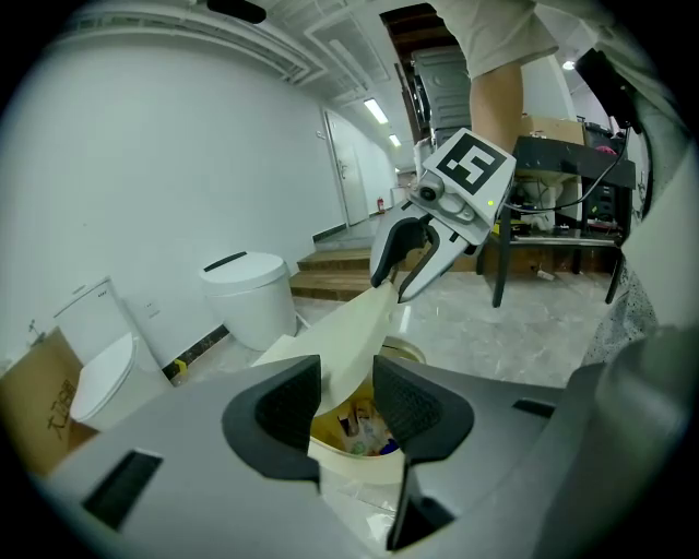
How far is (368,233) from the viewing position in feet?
6.342

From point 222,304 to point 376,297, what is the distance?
870 mm

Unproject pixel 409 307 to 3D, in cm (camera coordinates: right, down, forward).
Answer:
(39.6, 19.2, 100.8)

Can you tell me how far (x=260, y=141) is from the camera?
4.069 feet

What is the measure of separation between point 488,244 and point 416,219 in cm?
119.3

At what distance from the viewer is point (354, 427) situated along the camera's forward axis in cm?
36.6

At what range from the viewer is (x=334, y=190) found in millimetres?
2373

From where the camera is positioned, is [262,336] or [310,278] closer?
[262,336]

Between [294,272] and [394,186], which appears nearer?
[294,272]

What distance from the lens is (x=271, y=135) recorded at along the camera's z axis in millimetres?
1332

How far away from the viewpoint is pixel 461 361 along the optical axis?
576 millimetres

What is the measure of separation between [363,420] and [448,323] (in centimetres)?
66.1

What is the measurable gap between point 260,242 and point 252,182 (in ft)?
1.850

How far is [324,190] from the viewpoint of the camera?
2.171 meters

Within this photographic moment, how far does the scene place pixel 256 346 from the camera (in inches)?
34.67

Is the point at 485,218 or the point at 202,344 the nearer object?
the point at 485,218

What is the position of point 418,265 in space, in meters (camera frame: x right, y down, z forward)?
(0.080, -0.013, 0.176)
